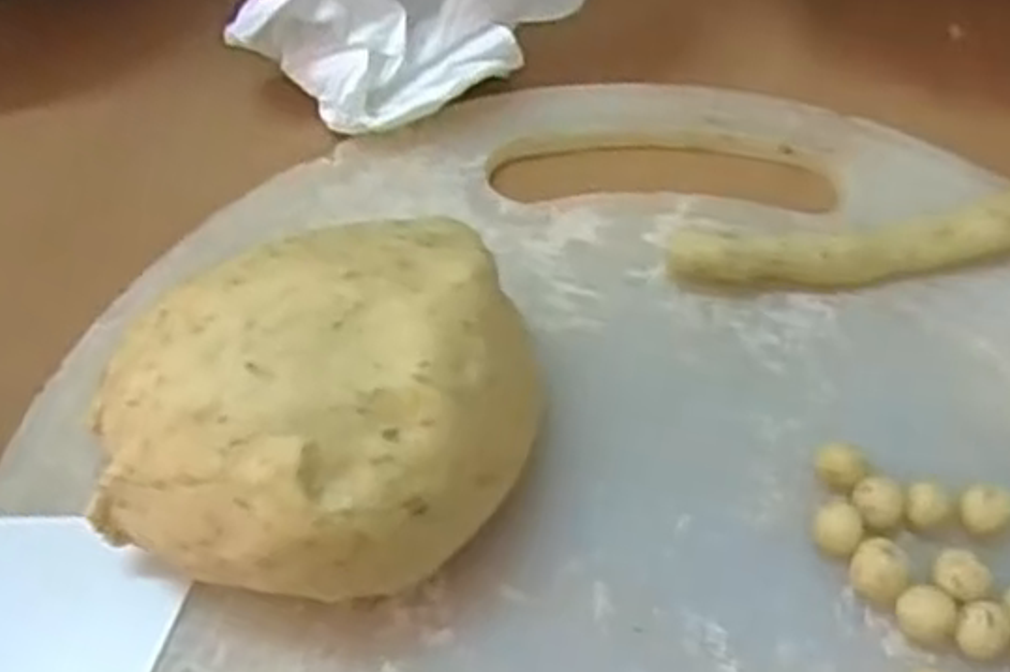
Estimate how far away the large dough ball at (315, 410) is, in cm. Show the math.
Endpoints: (94, 404), (542, 404)
Physical span ≈ 10.7 cm
Span in pixels = 542 - 94 = 448 px
Focal length ≈ 1200 px
Distance from the camera = focal length * physical span / span in pixels = 1200 * 10.7 / 448 = 28.7 cm
